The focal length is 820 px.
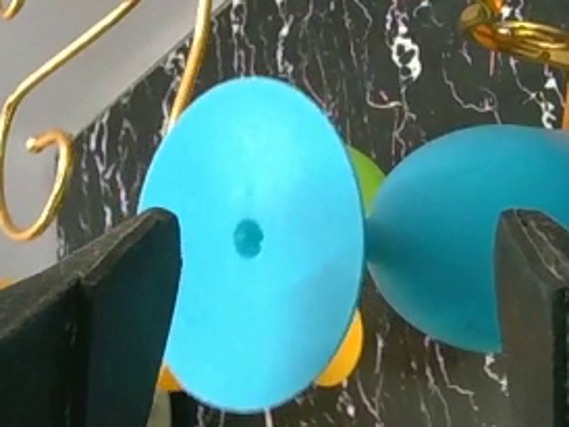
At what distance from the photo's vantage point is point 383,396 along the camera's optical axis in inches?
23.18

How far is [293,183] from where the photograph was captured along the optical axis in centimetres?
18.5

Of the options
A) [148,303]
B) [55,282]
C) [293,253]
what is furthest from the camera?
[293,253]

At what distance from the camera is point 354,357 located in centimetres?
61.3

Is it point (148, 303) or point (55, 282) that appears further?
point (148, 303)

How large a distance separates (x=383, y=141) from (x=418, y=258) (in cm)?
40.0

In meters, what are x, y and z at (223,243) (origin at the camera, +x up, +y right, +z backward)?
(-0.007, -0.014, -0.198)

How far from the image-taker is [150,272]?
0.14 meters

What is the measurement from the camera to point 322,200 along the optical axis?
0.590 feet

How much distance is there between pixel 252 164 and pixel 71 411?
98 mm

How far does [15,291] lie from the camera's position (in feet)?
0.35

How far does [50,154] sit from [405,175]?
0.91 m

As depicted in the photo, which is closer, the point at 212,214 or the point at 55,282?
the point at 55,282

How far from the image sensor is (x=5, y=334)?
91mm

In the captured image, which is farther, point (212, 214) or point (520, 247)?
point (212, 214)

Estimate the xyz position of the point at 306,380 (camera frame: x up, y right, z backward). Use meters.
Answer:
(-0.034, 0.005, -0.172)

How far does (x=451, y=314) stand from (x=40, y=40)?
760mm

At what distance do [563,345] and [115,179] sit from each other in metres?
0.87

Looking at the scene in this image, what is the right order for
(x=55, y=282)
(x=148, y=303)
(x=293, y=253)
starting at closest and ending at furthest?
1. (x=55, y=282)
2. (x=148, y=303)
3. (x=293, y=253)

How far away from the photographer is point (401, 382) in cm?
57.7

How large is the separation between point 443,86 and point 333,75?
125 millimetres

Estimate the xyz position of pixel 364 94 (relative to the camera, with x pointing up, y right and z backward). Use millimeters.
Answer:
(96, 65, -648)

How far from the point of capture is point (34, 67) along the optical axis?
94.0 centimetres
